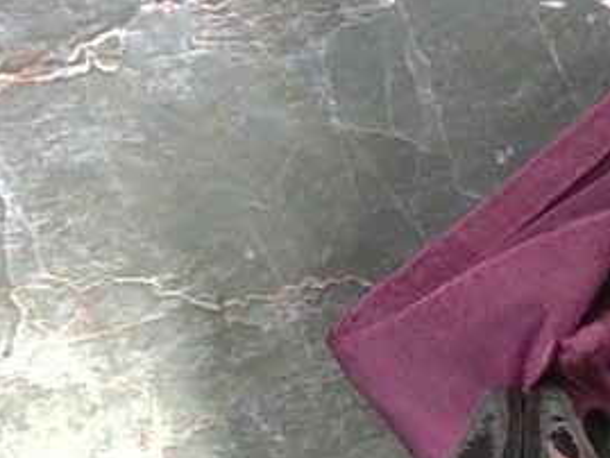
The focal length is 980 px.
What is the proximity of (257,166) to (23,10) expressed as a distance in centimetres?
4.2

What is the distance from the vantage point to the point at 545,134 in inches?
6.74

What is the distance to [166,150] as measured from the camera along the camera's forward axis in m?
0.17

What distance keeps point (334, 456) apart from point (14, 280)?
0.06 m

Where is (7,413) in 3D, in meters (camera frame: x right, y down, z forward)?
(-0.045, 0.029, 0.166)

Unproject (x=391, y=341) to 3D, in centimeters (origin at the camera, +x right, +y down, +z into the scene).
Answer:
(1.3, 1.7, 15.1)

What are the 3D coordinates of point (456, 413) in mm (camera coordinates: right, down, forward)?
(23, 28, 149)

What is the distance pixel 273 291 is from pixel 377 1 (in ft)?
0.17

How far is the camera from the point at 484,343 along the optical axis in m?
0.14

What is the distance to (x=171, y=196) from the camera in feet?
0.55

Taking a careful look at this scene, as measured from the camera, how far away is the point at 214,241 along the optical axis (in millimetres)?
168

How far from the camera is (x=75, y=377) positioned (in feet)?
0.55

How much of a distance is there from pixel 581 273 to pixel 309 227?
0.157ft

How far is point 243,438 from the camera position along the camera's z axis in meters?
0.17

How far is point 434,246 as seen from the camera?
16.3 centimetres

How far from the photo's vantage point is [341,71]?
170mm

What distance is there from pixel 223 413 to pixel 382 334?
32 millimetres

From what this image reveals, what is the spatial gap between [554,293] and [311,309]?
0.04 meters
